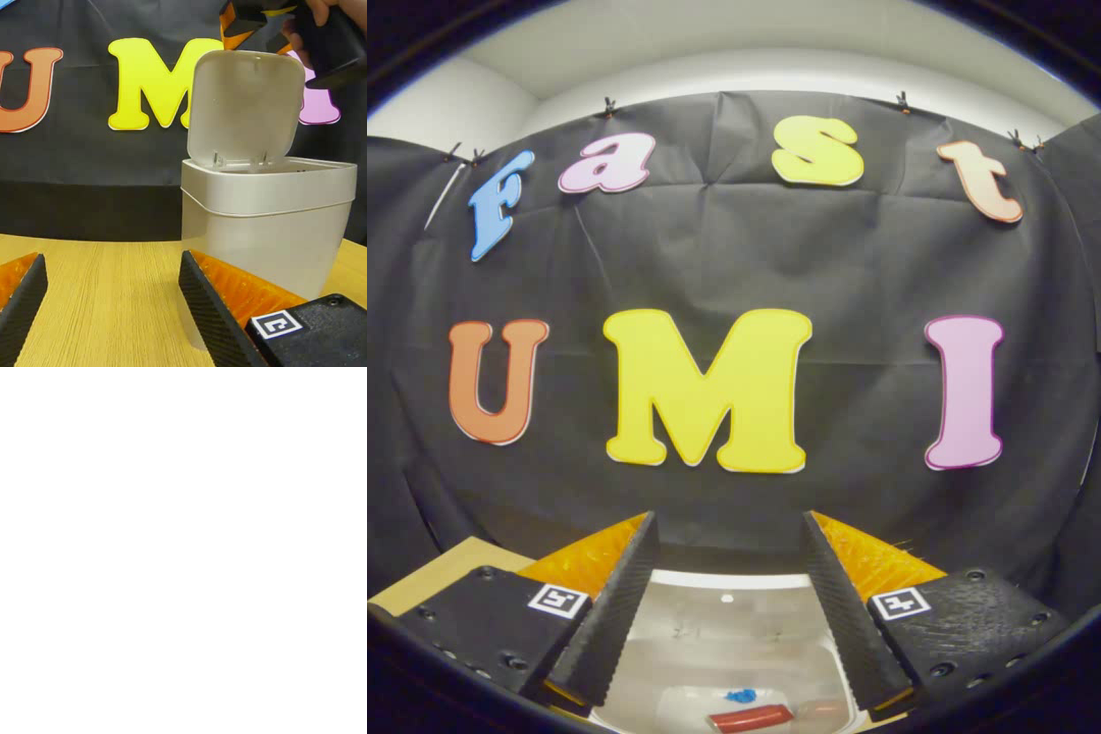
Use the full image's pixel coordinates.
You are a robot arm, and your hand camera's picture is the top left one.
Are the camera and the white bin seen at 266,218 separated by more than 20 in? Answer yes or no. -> no
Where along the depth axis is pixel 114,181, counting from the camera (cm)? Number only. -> 68.5
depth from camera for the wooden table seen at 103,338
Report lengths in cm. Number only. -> 32.7
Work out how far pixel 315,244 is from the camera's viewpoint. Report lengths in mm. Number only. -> 273
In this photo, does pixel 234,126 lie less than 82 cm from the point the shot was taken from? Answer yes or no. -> yes
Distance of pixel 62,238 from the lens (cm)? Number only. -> 69.2
